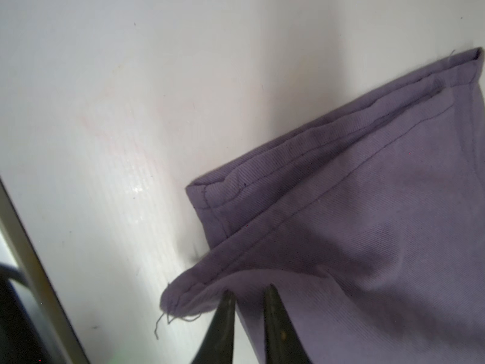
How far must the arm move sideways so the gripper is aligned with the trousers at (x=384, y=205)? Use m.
From here, 0.09 meters right.
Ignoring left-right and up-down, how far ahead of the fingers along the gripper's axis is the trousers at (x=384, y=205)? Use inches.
2 inches along the approach axis.
